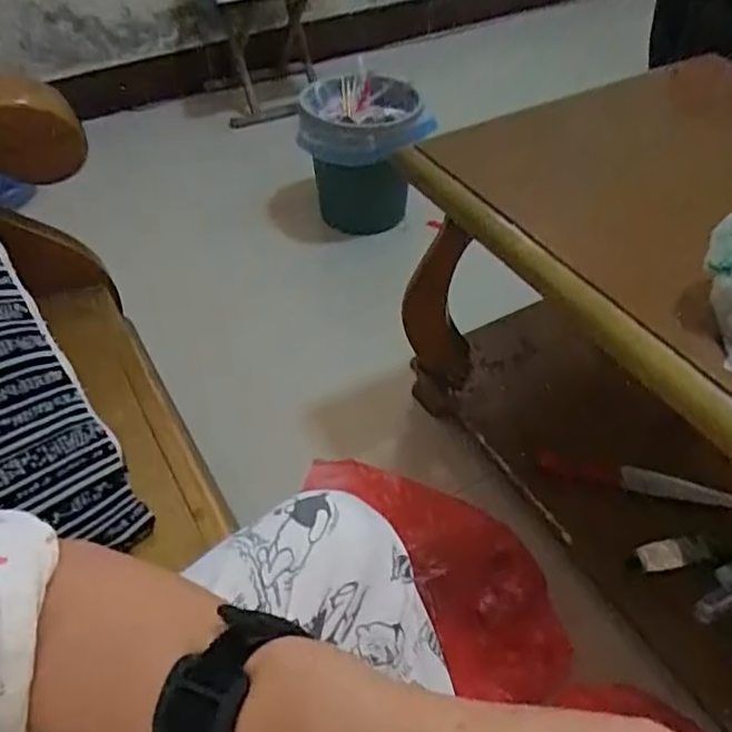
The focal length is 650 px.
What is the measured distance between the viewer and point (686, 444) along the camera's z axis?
3.077 ft

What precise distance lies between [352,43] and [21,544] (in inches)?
75.88

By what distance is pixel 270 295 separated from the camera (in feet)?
4.47

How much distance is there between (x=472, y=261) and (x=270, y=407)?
0.59m

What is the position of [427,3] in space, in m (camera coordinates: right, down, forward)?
(0.181, -1.060, 1.913)

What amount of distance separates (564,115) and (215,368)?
36.41 inches

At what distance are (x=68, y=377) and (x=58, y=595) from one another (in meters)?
0.41

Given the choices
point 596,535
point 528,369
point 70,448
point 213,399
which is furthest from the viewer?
point 213,399

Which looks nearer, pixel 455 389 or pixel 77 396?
pixel 77 396

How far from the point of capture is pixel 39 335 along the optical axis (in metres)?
0.63

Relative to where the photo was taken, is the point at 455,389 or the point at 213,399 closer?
the point at 455,389

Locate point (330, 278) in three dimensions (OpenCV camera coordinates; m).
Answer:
(-0.069, -0.171, 1.280)

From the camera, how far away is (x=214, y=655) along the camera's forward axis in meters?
0.23

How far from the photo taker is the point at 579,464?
99.3 centimetres

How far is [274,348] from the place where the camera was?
1.43m

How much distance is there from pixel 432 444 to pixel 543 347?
0.785 feet

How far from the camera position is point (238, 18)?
1535mm

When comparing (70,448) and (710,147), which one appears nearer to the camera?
(70,448)

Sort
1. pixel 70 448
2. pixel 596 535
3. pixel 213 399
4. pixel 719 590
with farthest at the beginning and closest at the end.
pixel 213 399
pixel 596 535
pixel 719 590
pixel 70 448

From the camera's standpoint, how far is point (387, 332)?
135.7 cm

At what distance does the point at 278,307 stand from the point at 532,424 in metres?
0.60

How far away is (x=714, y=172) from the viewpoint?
99.8cm

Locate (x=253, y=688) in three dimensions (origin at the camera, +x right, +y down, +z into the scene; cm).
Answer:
(-3.6, 10.3, 20.8)
